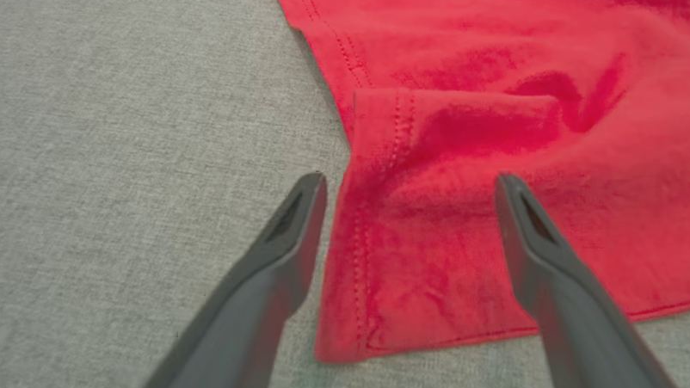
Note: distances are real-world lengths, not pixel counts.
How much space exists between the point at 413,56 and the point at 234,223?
99 millimetres

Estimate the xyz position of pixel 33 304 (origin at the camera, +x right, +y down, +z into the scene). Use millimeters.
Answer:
(-93, 33, 138)

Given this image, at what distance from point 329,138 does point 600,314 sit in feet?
0.403

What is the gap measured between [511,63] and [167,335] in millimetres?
163

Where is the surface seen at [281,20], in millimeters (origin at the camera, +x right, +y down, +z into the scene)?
(-33, -91, 218)

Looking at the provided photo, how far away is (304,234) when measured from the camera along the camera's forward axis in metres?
0.086

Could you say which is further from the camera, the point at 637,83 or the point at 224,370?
the point at 637,83

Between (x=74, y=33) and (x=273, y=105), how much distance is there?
118mm

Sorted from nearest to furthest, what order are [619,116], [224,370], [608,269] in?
1. [224,370]
2. [608,269]
3. [619,116]

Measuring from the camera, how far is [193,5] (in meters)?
0.229

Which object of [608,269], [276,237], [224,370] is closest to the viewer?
[224,370]

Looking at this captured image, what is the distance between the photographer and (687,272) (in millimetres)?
129

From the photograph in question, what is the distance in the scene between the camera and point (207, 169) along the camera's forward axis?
0.163m

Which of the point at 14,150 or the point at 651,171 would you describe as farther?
the point at 14,150

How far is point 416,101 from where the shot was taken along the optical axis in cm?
13.1

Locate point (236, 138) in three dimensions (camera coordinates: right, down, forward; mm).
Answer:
(-42, -22, 171)

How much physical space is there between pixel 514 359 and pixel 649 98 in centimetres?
12.4

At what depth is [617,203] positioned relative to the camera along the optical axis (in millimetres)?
140

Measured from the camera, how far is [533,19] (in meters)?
0.200

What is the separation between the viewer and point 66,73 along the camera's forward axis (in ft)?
0.647

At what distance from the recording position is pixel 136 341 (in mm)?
131

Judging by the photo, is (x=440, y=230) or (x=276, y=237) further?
(x=440, y=230)

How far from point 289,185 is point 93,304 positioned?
0.070 meters
